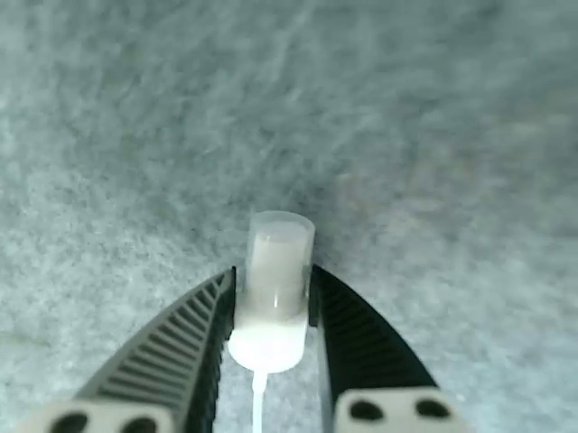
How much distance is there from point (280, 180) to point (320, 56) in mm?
41

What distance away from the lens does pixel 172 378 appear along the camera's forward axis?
0.08m

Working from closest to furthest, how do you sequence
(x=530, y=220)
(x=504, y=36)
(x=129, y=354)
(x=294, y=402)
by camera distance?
(x=129, y=354) → (x=504, y=36) → (x=530, y=220) → (x=294, y=402)

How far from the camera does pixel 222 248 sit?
154 millimetres

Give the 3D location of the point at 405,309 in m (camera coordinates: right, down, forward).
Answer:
(0.044, 0.034, 0.154)

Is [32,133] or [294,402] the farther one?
[294,402]

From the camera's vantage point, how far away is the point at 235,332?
0.13 metres

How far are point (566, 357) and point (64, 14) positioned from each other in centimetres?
21.1

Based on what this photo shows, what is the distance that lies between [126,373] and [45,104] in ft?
0.34

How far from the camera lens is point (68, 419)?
0.232ft

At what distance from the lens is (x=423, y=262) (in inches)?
5.68

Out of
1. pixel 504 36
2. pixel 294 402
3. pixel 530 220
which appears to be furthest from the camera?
pixel 294 402

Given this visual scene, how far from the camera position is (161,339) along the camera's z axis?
3.73 inches

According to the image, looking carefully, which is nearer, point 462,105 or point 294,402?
point 462,105

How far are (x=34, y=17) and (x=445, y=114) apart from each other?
131 mm

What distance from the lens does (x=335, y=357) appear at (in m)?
0.09

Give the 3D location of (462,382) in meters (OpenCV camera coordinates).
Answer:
(0.070, 0.066, 0.164)

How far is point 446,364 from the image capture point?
162 millimetres

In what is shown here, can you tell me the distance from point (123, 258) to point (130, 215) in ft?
0.07

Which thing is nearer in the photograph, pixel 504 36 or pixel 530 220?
pixel 504 36

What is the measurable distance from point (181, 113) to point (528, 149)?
4.30 inches

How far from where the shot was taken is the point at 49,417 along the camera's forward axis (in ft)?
0.23

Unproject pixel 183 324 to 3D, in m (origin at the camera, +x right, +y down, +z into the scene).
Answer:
(-0.026, 0.026, 0.101)
